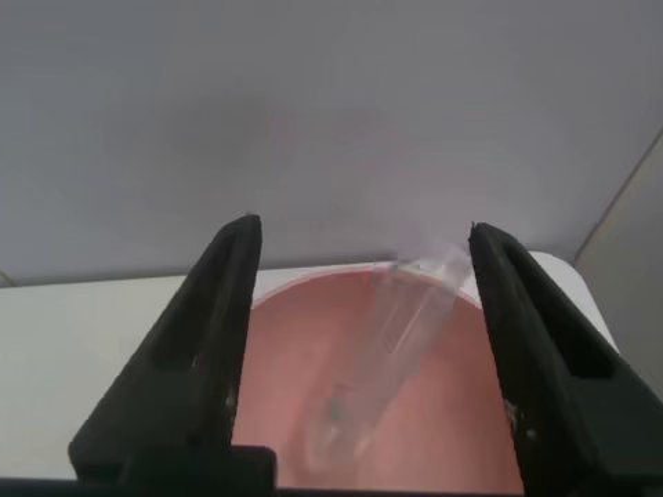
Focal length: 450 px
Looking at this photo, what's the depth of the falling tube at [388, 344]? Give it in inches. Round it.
9 in
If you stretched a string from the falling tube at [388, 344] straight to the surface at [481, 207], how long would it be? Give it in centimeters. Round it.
11 cm
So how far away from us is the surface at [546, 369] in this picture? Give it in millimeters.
84 mm
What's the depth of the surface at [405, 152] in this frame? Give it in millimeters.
237 mm
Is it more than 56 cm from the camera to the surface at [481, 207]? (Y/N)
N
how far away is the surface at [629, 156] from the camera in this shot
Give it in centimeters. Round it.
25 cm
